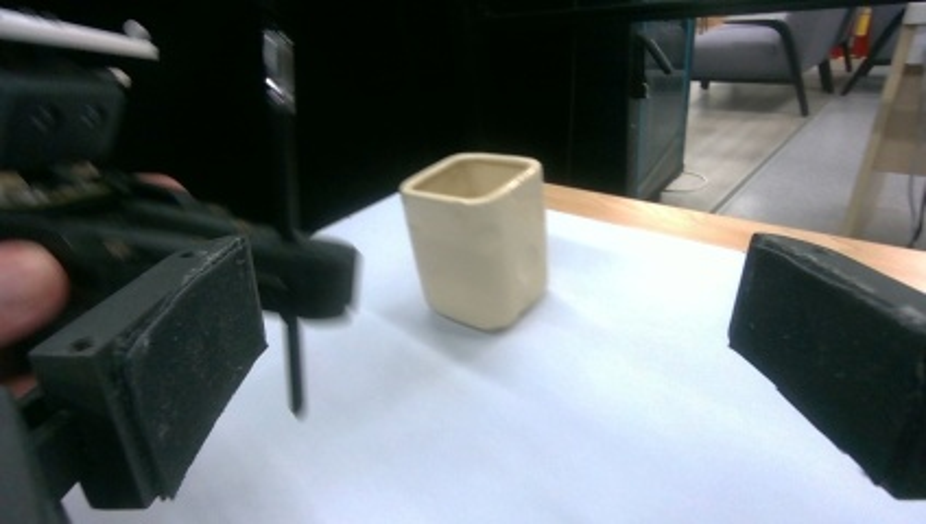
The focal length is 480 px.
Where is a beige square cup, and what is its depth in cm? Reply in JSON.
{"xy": [470, 280], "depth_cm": 32.6}
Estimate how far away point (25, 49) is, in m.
0.16
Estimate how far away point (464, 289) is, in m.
0.34
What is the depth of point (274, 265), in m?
0.15
